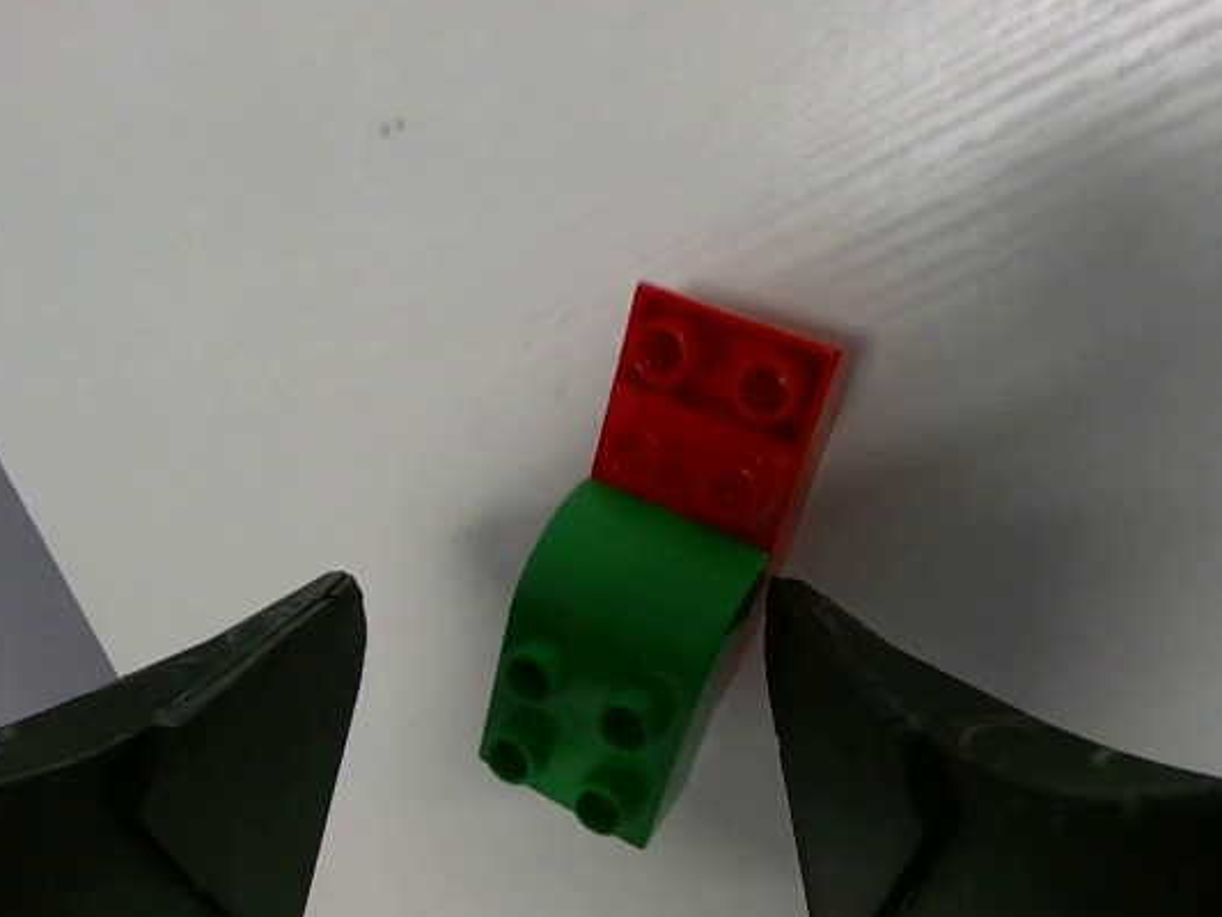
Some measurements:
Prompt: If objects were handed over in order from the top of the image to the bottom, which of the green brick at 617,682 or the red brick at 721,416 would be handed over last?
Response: the green brick

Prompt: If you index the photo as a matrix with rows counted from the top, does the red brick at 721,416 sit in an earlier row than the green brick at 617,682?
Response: yes

